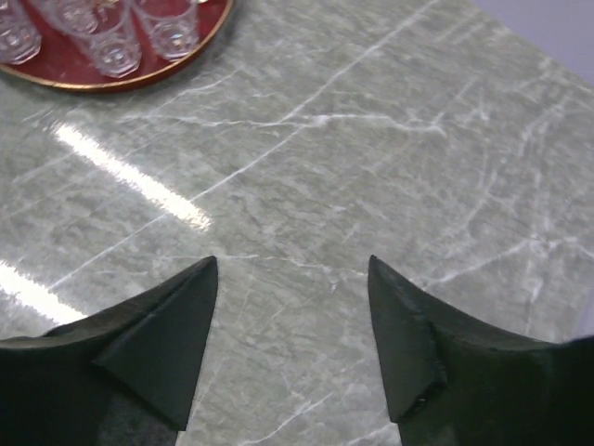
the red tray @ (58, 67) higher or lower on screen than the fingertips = Higher.
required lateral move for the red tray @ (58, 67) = Left.
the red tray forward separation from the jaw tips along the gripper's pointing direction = 27.6 centimeters.
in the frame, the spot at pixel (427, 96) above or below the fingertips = Above.
